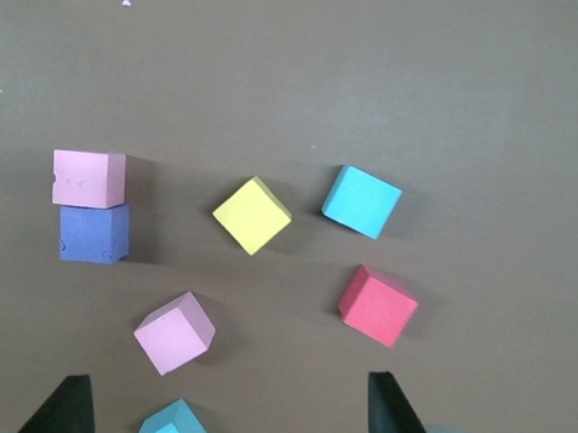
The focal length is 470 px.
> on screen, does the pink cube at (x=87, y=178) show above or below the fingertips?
Above
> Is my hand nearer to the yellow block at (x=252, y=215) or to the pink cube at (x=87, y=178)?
The yellow block
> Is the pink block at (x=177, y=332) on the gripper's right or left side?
Left
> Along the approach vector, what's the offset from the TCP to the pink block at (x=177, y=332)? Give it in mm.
346 mm
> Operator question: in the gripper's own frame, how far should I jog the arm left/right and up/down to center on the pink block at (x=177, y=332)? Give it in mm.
80 mm left and 119 mm down
